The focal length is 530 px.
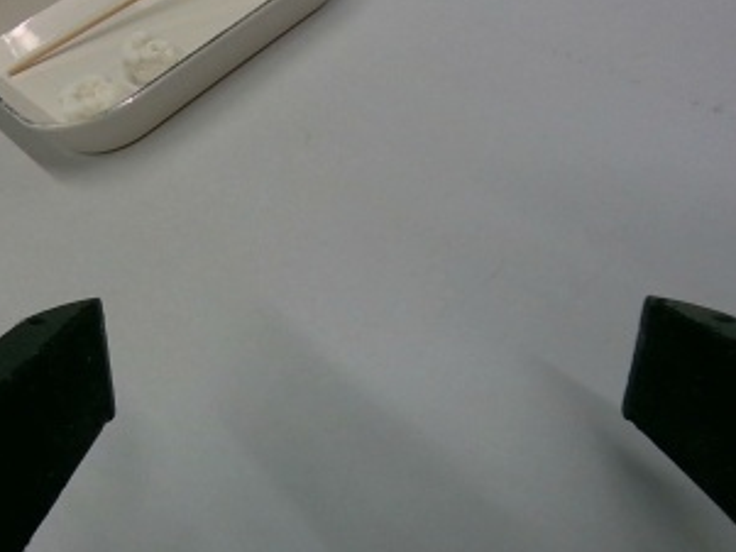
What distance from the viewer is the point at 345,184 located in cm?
15.7

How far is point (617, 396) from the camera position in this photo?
0.112m

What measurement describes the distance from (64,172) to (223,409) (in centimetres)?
11.7

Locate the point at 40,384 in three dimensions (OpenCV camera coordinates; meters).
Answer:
(-0.043, 0.014, 0.065)

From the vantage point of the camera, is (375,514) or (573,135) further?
(573,135)

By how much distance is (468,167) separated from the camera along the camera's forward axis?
0.155 meters

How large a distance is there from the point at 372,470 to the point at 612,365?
5.5 cm

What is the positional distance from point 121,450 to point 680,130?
0.545ft

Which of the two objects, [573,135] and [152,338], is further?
[573,135]

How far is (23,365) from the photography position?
2.45 inches

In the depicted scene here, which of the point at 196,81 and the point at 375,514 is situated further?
the point at 196,81

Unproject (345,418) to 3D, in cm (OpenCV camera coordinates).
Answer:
(-0.5, 3.1, 11.5)

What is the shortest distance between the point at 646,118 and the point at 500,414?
0.328 ft

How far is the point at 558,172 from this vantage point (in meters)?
0.149

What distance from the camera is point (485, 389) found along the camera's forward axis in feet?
0.380

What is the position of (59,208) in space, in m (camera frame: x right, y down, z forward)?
(-0.103, -0.023, 0.168)

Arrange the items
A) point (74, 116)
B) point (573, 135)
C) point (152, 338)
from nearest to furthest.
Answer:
point (152, 338) < point (573, 135) < point (74, 116)

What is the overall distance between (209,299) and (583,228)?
3.83 inches

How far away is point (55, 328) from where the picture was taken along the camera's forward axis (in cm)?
7.1

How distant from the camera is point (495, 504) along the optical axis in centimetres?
10.2

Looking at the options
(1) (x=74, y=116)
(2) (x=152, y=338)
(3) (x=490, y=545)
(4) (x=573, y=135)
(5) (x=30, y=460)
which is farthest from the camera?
(1) (x=74, y=116)

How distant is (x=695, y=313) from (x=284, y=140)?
129mm

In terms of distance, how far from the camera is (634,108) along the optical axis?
6.31 inches
